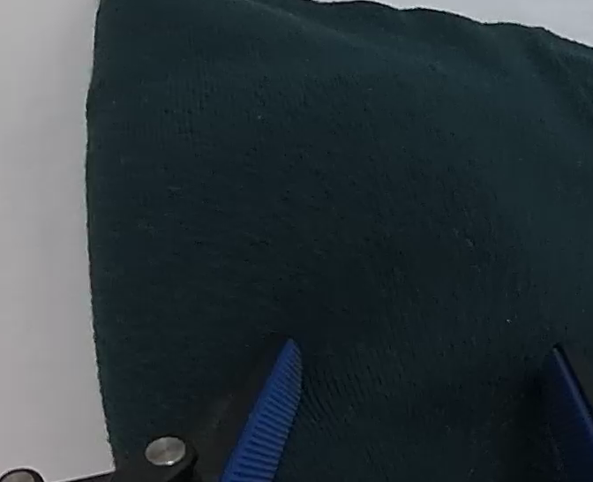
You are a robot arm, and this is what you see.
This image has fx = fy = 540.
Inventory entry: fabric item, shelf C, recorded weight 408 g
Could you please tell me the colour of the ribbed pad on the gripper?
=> Blue
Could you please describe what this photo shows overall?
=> A piece of dark green fabric fills most of the view, lying against a pale, plain background. Parts of a gripper reach in from the bottom of the photo, in front of the fabric.
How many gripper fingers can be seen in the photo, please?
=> Two gripper fingers can be seen.
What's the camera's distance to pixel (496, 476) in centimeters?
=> About 12.4 cm.
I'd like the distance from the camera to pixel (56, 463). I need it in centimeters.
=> It's roughly 13.3 cm from the lens.
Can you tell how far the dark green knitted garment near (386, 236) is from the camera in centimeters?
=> That's 16.2 cm.
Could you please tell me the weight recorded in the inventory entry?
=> 408 g
